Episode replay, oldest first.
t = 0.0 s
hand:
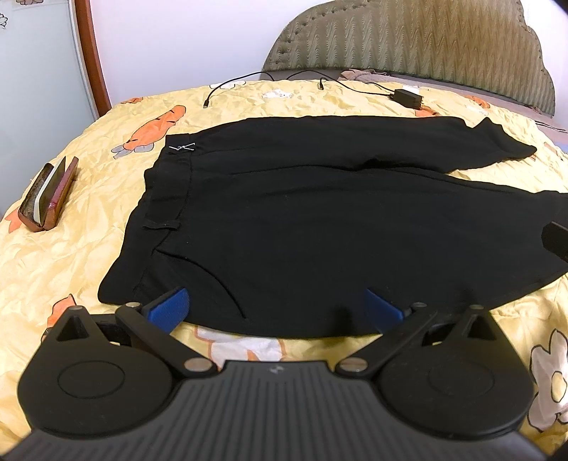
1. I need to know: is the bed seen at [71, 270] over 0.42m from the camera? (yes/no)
no
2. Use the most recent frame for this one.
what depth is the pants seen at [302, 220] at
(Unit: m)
about 0.247m
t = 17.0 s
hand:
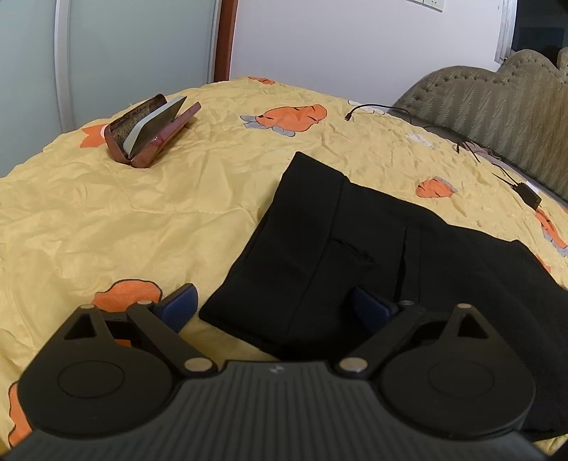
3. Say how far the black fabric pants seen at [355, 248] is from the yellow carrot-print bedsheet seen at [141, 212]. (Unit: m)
about 0.161m
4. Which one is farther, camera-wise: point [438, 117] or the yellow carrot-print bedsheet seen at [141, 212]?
point [438, 117]
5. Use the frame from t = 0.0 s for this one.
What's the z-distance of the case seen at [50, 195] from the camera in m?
about 0.270m
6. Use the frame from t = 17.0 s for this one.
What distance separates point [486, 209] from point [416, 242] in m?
about 0.242m
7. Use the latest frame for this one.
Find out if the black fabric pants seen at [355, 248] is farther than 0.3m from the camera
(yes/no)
no
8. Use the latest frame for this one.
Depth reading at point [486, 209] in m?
about 0.301m
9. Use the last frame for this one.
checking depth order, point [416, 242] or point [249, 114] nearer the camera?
point [416, 242]
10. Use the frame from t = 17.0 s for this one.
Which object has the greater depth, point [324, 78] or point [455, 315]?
point [324, 78]
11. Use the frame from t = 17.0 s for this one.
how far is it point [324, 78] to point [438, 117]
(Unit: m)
about 0.483m
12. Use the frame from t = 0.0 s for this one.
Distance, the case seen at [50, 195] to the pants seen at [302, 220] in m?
about 0.344m
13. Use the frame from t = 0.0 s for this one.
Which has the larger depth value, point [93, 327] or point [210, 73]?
point [210, 73]
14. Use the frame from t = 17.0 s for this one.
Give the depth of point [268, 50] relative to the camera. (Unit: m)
about 0.930m
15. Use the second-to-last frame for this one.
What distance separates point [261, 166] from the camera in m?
about 0.313m
